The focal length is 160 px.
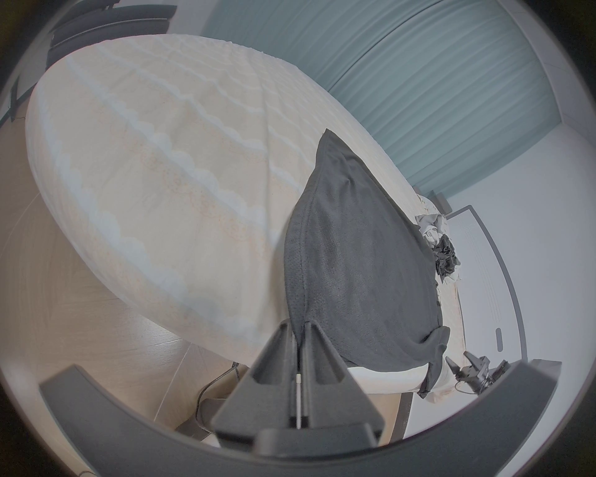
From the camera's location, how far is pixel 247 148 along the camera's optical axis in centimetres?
16.1

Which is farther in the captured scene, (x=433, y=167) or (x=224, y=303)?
(x=433, y=167)

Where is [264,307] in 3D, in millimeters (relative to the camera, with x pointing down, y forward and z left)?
(49, 109, 23)

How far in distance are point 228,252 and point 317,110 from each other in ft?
1.765

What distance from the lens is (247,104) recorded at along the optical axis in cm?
20.0

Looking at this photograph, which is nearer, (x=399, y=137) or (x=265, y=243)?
(x=265, y=243)

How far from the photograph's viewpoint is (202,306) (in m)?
0.089

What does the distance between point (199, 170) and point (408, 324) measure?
35.1cm

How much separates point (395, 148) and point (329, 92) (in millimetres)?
834

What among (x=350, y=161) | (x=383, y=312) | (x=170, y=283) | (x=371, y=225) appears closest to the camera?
(x=170, y=283)

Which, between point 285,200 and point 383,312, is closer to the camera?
point 285,200

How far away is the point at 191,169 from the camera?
4.41 inches

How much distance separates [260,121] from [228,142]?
0.273 feet

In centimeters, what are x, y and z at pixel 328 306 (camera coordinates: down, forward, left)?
(5.9, 13.4, -2.8)

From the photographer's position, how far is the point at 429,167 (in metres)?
1.331

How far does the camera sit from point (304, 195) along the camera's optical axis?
0.599 ft

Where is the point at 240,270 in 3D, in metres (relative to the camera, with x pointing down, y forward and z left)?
(0.022, 0.108, 0.039)

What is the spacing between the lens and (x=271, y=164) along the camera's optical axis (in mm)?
176

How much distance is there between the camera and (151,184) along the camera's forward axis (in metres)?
0.088

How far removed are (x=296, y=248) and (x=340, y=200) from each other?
0.123 m

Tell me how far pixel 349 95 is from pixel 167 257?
5.773 ft

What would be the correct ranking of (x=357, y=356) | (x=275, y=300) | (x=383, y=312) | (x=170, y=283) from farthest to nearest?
(x=383, y=312), (x=357, y=356), (x=275, y=300), (x=170, y=283)

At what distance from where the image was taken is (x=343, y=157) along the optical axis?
0.984ft
